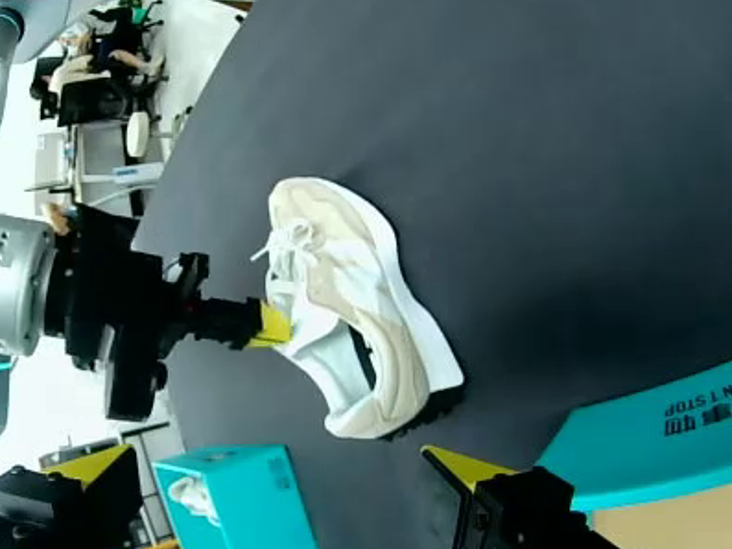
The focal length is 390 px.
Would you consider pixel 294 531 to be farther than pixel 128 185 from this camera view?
No

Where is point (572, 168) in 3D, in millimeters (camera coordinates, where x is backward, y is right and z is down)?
(-257, 159, -80)

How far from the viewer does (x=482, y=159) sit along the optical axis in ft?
1.015

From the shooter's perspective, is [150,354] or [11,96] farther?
[11,96]

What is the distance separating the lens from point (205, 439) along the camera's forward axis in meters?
0.785

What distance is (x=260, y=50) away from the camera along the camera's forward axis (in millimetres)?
505

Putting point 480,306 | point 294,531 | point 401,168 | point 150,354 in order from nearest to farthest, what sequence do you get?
point 150,354
point 480,306
point 401,168
point 294,531

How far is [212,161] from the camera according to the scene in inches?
25.11

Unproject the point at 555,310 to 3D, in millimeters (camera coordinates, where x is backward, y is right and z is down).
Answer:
(-276, 149, 24)

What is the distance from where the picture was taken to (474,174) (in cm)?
31.6

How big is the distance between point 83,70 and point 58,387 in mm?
2748

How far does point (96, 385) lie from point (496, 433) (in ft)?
10.560

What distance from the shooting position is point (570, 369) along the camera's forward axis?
26.7 cm

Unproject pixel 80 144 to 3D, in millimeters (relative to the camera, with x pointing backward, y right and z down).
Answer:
(-2608, -2411, -1228)

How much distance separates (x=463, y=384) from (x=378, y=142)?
9.66 inches

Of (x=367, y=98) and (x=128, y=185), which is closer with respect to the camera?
(x=367, y=98)

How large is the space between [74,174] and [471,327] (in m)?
3.530

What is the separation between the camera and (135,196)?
3.237 metres

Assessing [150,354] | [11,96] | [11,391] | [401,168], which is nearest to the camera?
[150,354]

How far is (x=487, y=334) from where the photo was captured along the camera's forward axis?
319 mm

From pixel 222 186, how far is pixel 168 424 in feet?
9.300

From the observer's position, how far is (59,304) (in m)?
0.187

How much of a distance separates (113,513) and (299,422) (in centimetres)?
47.4
